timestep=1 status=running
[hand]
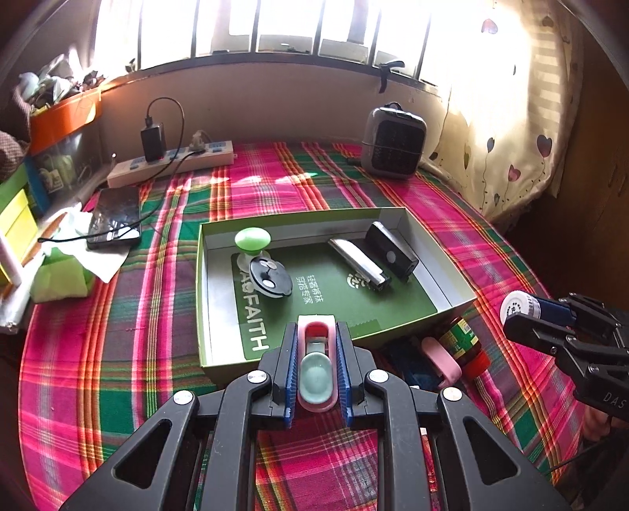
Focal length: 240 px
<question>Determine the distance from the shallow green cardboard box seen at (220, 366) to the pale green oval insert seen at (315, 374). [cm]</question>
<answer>Approximately 6.3 cm</answer>
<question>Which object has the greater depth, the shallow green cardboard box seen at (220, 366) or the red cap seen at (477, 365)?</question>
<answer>The red cap</answer>
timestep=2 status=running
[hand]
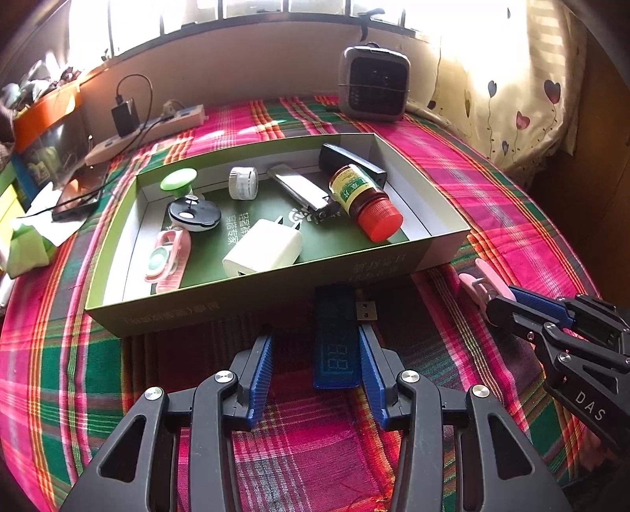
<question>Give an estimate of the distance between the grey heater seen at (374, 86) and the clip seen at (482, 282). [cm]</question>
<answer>Approximately 34.0 cm</answer>
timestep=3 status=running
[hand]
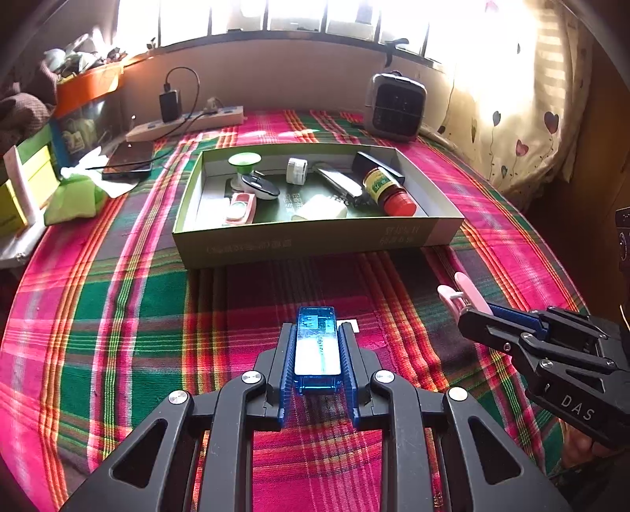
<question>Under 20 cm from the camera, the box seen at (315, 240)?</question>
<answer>Yep</answer>
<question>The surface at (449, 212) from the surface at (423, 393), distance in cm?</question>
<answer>Approximately 19.5 cm</answer>
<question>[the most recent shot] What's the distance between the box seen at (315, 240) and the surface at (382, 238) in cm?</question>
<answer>Approximately 5.5 cm</answer>
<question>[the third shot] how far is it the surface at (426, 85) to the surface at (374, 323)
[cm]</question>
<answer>Approximately 70.0 cm</answer>
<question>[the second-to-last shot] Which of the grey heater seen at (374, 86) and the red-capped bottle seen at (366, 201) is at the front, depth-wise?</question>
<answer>The red-capped bottle</answer>
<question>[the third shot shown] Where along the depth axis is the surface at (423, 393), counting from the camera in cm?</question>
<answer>Approximately 7.1 cm</answer>
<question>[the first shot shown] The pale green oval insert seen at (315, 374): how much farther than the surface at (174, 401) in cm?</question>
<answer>Approximately 4.3 cm</answer>
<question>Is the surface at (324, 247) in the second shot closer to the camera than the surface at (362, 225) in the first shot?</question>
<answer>Yep</answer>
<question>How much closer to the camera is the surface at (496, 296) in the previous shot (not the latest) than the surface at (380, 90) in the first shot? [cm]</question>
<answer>34.3 cm</answer>
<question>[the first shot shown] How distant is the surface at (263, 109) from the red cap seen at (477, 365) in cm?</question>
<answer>Approximately 59.4 cm</answer>
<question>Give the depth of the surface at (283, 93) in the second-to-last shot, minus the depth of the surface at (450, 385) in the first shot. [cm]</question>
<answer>29.3 cm</answer>
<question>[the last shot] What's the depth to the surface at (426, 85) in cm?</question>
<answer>Approximately 48.5 cm</answer>
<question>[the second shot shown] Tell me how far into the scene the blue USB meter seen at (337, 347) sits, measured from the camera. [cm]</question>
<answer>Approximately 11.2 cm</answer>
